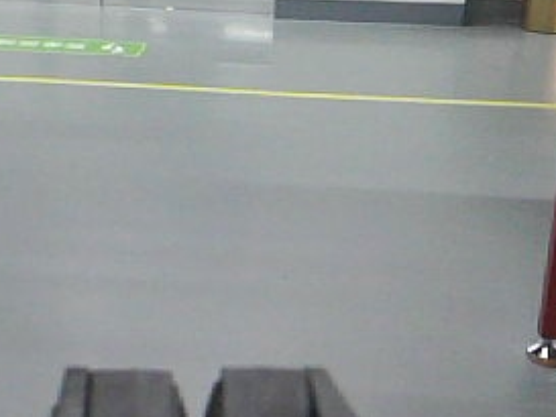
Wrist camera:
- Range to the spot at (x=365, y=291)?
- 2.26 m
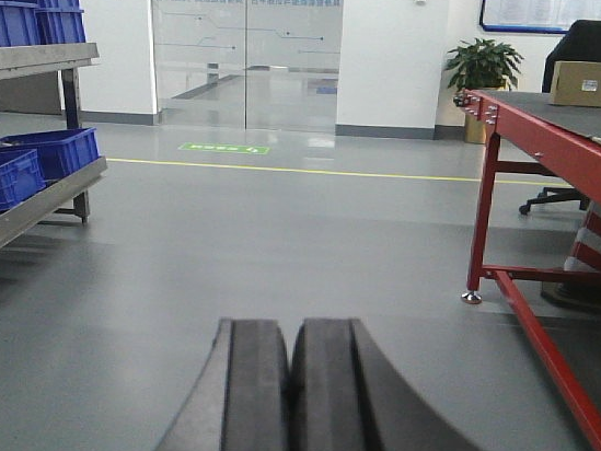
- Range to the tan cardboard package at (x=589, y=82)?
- 1.92 m
